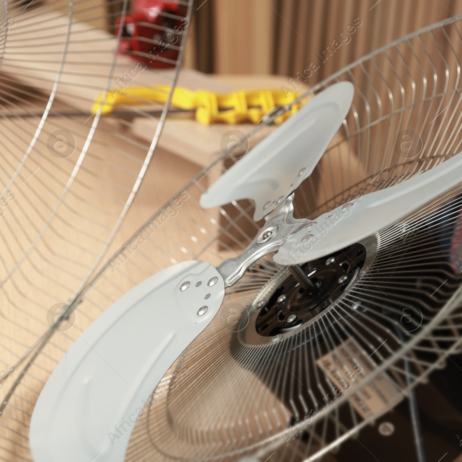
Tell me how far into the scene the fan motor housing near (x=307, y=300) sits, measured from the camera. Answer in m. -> 0.582 m
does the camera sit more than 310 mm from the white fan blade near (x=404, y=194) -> yes
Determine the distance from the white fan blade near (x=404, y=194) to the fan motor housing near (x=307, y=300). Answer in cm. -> 12.2 cm
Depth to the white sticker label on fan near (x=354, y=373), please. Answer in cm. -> 54.4 cm
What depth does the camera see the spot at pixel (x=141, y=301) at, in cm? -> 55.6 cm
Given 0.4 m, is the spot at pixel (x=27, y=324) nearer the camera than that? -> no
